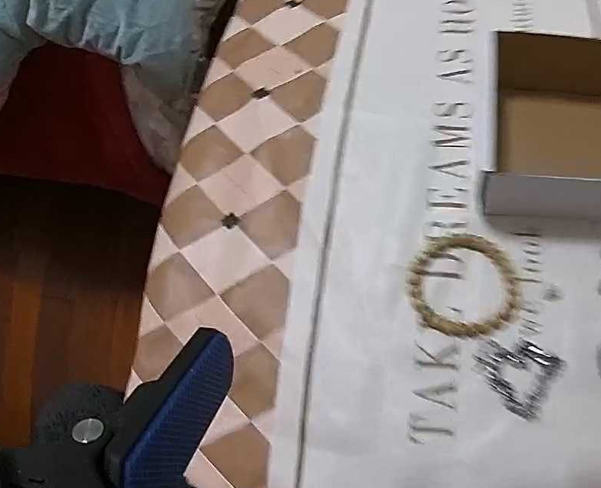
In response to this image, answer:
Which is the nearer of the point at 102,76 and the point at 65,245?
the point at 102,76

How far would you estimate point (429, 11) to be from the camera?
15.55 inches

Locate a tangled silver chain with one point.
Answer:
(525, 379)

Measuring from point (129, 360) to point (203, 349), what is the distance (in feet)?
2.828

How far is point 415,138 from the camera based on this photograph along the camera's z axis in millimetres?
356

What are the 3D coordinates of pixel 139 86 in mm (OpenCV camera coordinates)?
(-193, -171, 497)

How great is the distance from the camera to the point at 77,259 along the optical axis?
985 millimetres

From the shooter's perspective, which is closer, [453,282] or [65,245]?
[453,282]

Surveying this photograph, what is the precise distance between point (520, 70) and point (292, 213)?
21.4 cm

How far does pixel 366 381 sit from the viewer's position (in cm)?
31.1

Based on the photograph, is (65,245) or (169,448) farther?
(65,245)

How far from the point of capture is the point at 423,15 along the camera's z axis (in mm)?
395

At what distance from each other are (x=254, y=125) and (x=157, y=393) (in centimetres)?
33.8

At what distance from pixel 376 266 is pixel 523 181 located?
12.2 cm

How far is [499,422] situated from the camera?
0.276 m

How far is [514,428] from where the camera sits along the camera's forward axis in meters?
0.271

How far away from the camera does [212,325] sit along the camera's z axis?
14.01 inches

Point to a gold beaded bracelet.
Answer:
(462,295)

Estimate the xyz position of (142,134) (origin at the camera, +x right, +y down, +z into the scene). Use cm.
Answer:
(-20.5, -13.0, 55.8)
